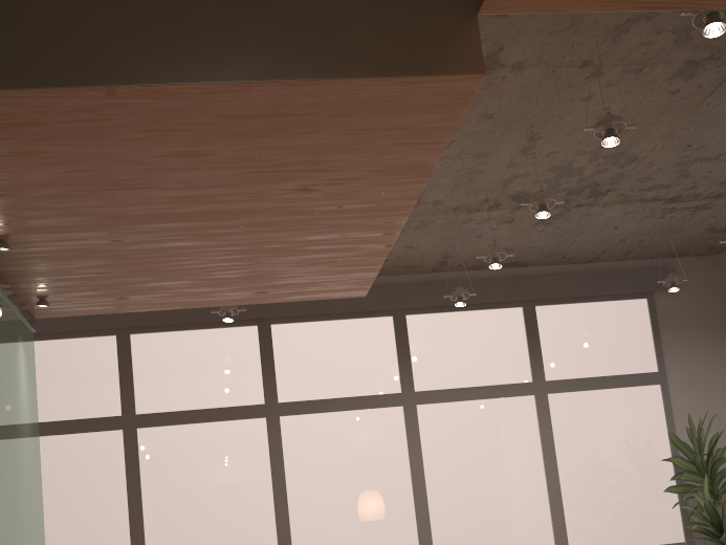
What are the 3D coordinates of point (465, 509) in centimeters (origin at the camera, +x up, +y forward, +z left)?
(-173, 663, -76)

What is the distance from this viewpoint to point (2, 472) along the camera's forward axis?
3377mm

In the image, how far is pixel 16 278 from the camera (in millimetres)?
3768

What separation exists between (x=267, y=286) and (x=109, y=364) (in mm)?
2742

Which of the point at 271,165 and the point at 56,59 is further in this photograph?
the point at 271,165

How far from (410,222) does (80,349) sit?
2.54m

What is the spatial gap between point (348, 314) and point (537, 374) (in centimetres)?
151

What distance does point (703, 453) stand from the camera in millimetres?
6528

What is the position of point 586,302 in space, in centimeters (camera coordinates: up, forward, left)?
(-24, 726, -173)

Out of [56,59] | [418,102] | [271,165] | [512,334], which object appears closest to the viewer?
[56,59]

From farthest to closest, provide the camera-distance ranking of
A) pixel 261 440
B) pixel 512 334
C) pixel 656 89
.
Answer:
pixel 512 334
pixel 261 440
pixel 656 89

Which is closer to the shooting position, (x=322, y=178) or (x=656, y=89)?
(x=322, y=178)

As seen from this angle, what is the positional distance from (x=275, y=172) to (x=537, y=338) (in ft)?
14.6

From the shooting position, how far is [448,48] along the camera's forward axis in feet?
8.57

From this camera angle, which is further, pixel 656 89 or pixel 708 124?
pixel 708 124

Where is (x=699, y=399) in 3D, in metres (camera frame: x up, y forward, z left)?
(-0.99, 7.17, -2.61)

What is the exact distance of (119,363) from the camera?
6578 millimetres

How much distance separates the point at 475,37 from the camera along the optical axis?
104 inches

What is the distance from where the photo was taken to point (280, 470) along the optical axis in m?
6.51

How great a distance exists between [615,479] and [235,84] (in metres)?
5.32

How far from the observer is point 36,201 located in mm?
3065

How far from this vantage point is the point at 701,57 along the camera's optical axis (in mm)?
4355

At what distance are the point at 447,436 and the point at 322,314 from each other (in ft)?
4.26
